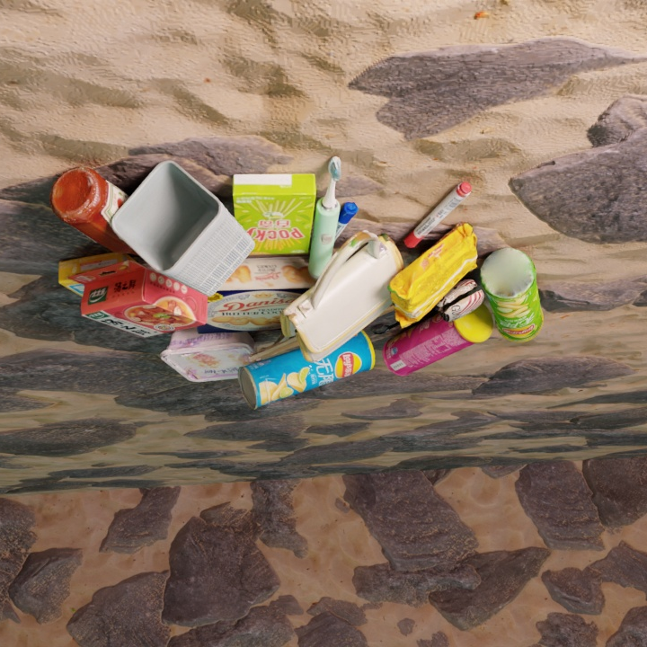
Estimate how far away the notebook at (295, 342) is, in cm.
119.9
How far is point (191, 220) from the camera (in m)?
0.789
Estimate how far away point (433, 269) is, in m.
0.984
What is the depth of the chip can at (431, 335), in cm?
130.8
